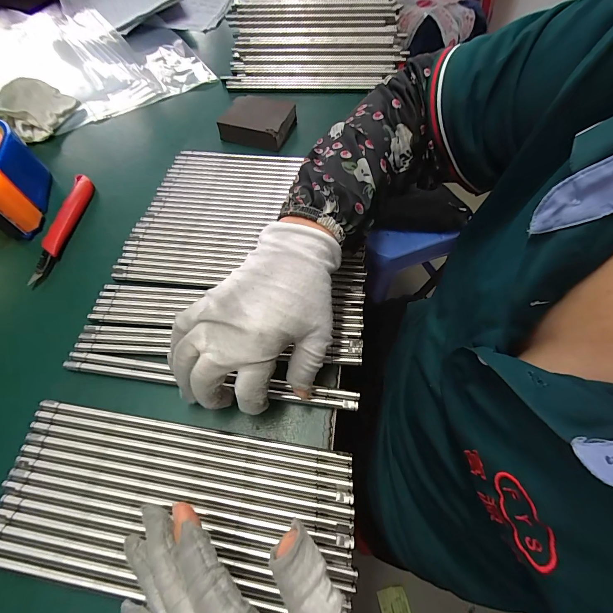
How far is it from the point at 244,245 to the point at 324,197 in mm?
123

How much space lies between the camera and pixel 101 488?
0.746 feet

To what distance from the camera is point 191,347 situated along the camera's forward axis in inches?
8.45

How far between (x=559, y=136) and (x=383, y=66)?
0.381 meters

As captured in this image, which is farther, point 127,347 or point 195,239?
point 195,239

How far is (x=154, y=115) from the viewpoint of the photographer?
45.7 centimetres

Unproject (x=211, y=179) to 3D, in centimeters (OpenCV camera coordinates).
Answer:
(-11.1, -14.8, 37.9)

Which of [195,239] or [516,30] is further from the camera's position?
[195,239]

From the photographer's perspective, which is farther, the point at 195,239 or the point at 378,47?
the point at 378,47

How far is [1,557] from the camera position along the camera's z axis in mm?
209

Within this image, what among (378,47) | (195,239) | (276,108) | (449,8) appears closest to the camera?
(195,239)

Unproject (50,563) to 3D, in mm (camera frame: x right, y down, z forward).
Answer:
(-163, 163, 206)

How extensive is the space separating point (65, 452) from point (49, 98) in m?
0.484

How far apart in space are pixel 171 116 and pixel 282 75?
0.174 meters

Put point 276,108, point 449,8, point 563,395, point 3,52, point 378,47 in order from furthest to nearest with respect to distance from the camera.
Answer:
point 449,8, point 3,52, point 378,47, point 276,108, point 563,395

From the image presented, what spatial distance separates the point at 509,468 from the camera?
189mm

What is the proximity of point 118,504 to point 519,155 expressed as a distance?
14.32 inches

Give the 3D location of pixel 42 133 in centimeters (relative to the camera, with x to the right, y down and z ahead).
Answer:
(-35.1, -22.9, 43.0)

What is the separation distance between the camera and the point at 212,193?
371 millimetres

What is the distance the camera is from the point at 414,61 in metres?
0.258

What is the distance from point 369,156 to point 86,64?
1.781 feet

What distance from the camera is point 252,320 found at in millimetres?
212

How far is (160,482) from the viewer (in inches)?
8.97
